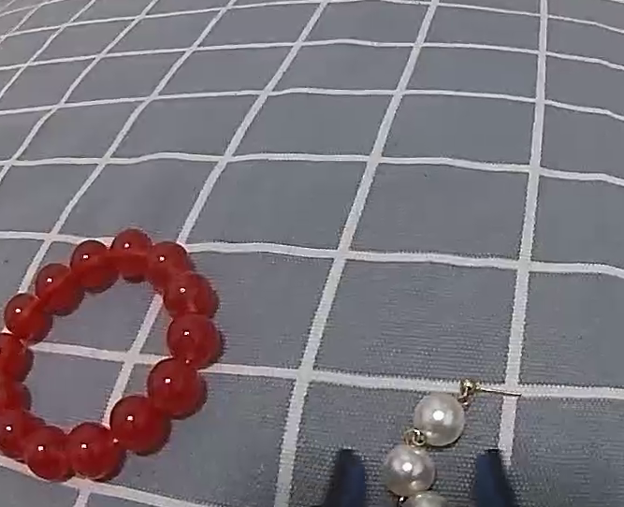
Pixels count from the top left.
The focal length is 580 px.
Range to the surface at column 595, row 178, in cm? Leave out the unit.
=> 16.4
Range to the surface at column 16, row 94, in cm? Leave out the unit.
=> 25.3
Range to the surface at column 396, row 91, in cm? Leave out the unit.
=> 20.4
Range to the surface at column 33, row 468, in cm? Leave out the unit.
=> 12.8
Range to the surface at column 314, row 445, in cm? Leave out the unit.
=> 12.5
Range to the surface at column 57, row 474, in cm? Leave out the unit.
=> 12.8
